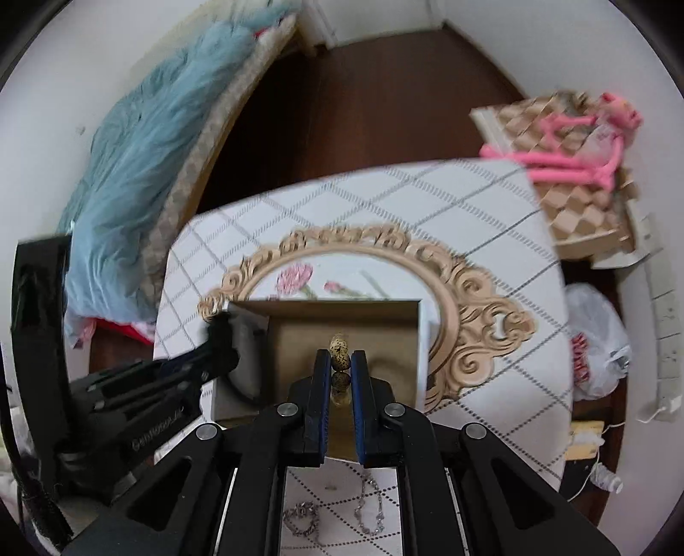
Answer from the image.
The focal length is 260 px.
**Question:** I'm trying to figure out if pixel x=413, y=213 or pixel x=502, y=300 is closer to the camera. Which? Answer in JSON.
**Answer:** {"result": "pixel x=502, y=300"}

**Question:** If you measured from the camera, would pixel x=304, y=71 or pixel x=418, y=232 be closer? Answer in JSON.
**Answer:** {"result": "pixel x=418, y=232"}

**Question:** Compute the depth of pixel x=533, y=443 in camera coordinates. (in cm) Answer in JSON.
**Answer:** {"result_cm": 16.4}

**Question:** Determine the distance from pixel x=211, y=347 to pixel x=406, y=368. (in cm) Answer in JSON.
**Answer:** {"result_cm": 16.3}

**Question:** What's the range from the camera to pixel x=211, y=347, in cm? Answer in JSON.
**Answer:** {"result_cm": 17.1}

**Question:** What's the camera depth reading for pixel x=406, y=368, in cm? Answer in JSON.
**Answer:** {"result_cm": 22.4}

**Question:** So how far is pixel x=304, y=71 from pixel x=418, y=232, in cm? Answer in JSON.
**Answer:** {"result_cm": 187.7}

